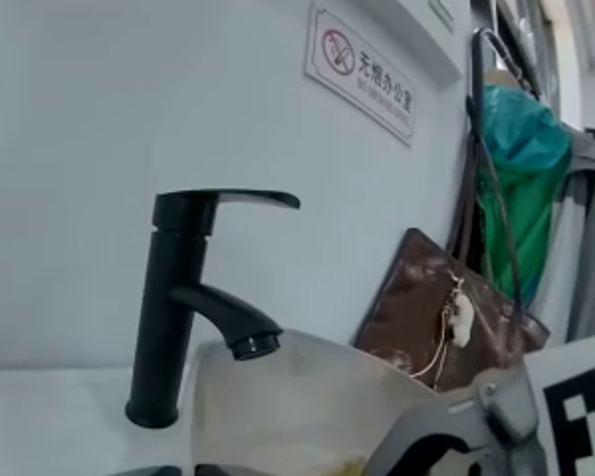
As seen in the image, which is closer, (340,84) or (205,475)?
(205,475)

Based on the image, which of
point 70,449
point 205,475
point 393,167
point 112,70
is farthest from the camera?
point 393,167

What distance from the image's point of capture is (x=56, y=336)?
204 mm

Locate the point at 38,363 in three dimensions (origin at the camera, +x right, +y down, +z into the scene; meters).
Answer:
(-0.236, 0.108, 0.190)

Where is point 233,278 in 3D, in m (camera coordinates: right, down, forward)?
(-0.071, 0.045, 0.336)

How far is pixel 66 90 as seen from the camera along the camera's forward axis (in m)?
0.207

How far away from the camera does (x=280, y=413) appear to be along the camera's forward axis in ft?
0.713

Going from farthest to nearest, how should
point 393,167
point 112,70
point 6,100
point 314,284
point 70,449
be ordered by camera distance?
point 393,167 > point 314,284 > point 112,70 > point 6,100 > point 70,449

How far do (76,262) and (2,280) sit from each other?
6.9 cm

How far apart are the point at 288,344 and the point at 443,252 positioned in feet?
1.337

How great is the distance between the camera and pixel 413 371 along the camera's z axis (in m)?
0.460

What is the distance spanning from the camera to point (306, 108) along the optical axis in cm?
39.0

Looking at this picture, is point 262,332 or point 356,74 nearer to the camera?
point 262,332

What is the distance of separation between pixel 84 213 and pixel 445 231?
0.626 metres

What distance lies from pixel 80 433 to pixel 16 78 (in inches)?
11.74

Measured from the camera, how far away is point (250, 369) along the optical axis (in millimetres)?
202

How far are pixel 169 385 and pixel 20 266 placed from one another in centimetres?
17.0

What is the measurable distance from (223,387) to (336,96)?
0.395m

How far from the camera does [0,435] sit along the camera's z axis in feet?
0.333

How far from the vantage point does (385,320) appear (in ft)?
1.677

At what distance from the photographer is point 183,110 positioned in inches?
11.15

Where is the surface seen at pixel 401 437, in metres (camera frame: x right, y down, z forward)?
(0.076, 0.120, 0.172)

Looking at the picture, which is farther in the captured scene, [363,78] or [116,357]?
[363,78]
